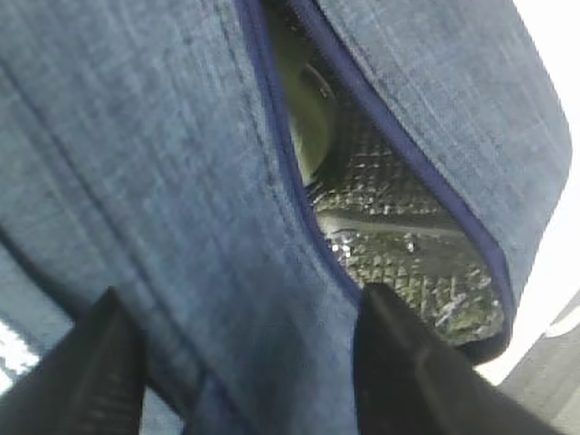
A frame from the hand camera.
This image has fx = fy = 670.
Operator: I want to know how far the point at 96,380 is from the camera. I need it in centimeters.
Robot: 8.7 cm
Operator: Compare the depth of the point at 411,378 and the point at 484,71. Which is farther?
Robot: the point at 484,71
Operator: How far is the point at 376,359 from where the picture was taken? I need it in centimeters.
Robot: 10.6 cm
